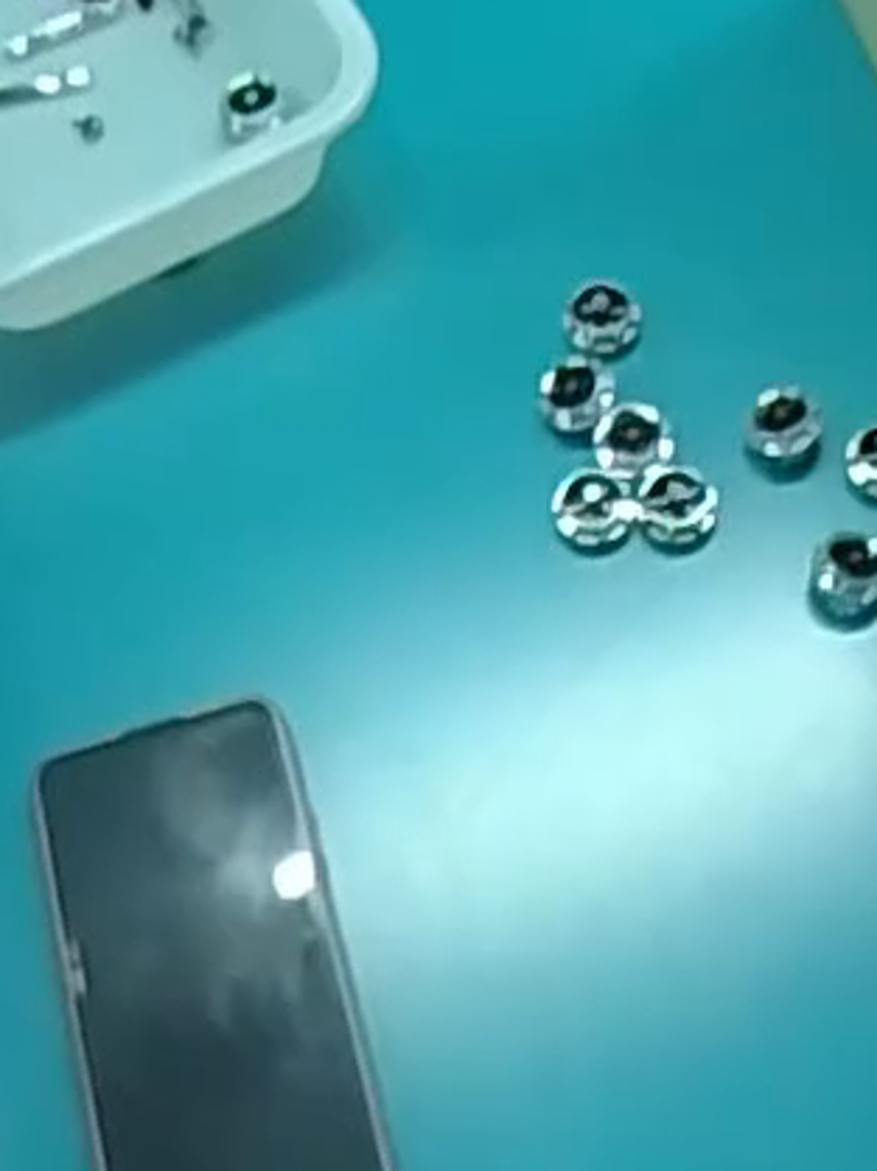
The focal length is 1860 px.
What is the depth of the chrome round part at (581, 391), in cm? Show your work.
Endpoints: (575, 355), (575, 437)
True size ~ 2.7 cm
Size in pixels = 437 - 355 = 82 px
Distance = focal length * true size / size in pixels = 1860 * 2.7 / 82 = 61.2 cm
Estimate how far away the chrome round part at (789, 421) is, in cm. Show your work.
Endpoints: (784, 386), (784, 466)
True size ~ 2.6 cm
Size in pixels = 466 - 386 = 80 px
Distance = focal length * true size / size in pixels = 1860 * 2.6 / 80 = 60.5 cm
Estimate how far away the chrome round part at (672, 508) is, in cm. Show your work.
Endpoints: (675, 464), (675, 553)
True size ~ 2.9 cm
Size in pixels = 553 - 464 = 89 px
Distance = focal length * true size / size in pixels = 1860 * 2.9 / 89 = 60.6 cm
